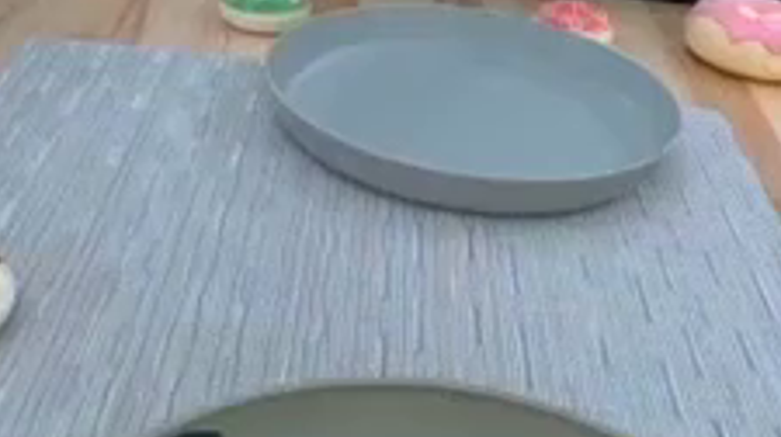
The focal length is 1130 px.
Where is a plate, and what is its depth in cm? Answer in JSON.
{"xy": [470, 109], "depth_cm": 55.3}
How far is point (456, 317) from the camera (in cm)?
40.7
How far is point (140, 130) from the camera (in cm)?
49.9
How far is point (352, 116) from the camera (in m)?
0.53
